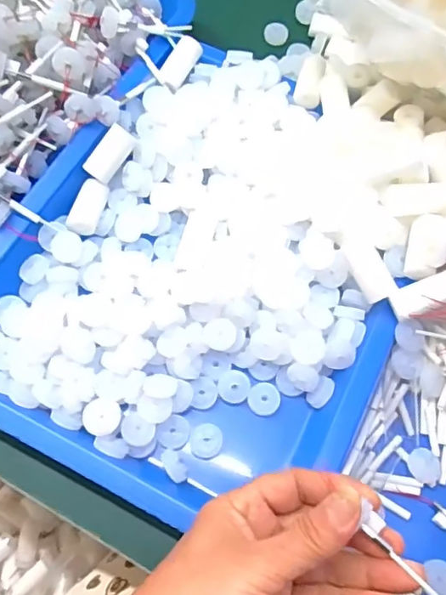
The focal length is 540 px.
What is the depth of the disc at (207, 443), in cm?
33.7
